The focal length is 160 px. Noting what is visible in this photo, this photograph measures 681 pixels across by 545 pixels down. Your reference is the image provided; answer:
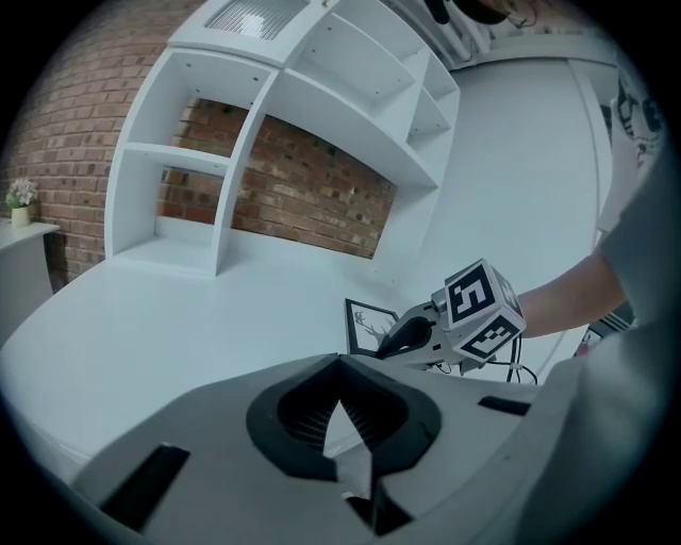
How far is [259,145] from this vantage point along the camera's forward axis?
1.563ft

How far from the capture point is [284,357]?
20.2 cm

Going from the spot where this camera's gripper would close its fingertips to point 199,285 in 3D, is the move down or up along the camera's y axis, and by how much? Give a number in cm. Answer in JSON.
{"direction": "up", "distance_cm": 2.9}

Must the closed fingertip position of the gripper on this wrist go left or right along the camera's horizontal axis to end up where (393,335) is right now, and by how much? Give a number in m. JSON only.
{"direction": "right", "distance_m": 0.078}

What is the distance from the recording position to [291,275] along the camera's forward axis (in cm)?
49.1

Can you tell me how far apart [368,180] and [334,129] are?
1.227 ft

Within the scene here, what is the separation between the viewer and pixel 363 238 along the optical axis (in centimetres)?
91.0

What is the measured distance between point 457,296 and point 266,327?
27.4cm

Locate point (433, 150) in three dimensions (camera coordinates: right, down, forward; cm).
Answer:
(44.3, -58.3, 59.4)

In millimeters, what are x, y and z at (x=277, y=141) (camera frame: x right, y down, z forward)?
(-242, -514, 501)

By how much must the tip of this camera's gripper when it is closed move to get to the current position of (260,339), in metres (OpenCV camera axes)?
(-0.126, 0.043, 0.106)

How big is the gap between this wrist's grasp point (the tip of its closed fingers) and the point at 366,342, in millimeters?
193

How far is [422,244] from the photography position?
663 mm

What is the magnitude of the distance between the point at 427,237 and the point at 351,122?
529 mm

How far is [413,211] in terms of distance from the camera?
704 mm

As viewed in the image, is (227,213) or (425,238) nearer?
(227,213)

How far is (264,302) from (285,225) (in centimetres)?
45.2

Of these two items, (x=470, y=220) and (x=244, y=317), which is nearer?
(x=244, y=317)

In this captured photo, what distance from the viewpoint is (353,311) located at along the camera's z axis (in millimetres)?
392

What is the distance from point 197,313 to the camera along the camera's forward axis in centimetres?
20.4

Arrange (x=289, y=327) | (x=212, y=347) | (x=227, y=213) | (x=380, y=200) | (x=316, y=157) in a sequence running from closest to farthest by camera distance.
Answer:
1. (x=212, y=347)
2. (x=289, y=327)
3. (x=227, y=213)
4. (x=316, y=157)
5. (x=380, y=200)

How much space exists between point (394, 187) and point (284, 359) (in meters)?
1.010

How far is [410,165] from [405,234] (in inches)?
12.24

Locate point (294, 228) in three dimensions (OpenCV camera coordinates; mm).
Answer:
(-201, -201, 687)

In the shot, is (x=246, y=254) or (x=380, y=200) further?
(x=380, y=200)

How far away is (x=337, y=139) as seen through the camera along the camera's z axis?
50.5cm

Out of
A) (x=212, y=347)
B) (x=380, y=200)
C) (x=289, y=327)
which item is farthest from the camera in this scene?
(x=380, y=200)
